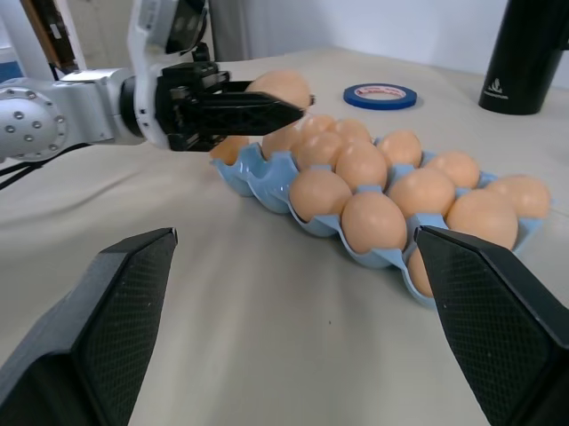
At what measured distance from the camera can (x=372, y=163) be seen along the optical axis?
285mm

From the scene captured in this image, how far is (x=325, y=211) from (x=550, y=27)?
434 millimetres

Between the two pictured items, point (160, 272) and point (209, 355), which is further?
point (209, 355)

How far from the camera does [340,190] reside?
0.256 meters

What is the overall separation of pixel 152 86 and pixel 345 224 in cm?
16.8

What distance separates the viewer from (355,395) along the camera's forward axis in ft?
0.560

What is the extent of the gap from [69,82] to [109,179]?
4.77 inches

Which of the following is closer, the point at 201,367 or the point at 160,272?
the point at 160,272

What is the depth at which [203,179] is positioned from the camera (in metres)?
0.362

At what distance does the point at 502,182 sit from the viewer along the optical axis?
0.262 meters

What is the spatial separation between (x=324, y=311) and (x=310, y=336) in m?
0.021

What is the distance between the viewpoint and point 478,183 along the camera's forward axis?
281 millimetres

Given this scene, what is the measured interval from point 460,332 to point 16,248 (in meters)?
0.317

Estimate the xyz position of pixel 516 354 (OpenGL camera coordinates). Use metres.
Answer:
(0.043, -0.026, -0.062)

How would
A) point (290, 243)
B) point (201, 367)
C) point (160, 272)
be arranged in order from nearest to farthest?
point (160, 272) → point (201, 367) → point (290, 243)

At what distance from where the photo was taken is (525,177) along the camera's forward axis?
25.9cm

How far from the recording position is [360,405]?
0.546 ft

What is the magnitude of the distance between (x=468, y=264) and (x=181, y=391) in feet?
0.512

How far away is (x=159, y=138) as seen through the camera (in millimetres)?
265

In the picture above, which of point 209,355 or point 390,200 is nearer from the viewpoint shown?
point 209,355

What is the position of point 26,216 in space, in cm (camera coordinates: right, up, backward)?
(-22.8, -0.6, -31.4)

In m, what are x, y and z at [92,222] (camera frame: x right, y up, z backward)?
(-0.163, -0.011, -0.305)

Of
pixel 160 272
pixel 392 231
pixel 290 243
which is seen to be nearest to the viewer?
pixel 160 272
